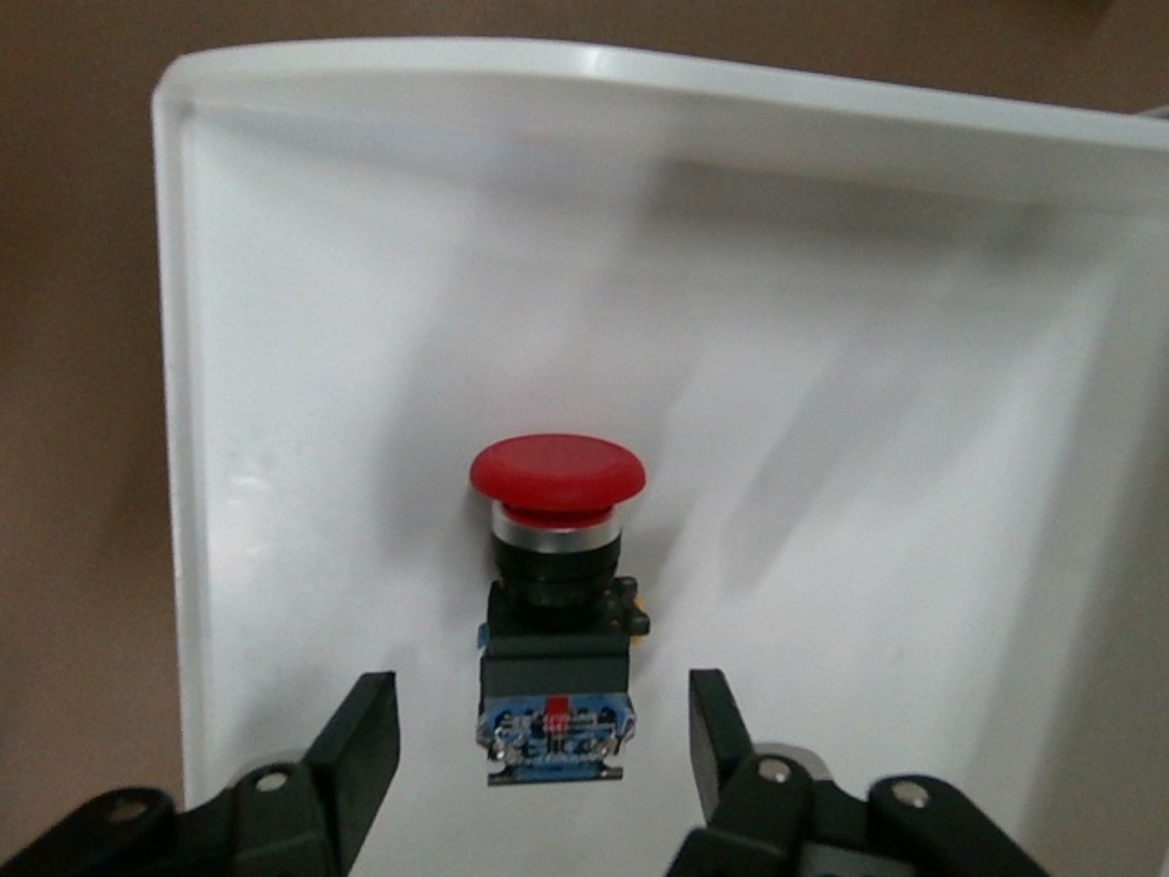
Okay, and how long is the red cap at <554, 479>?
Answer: About 3.8 cm.
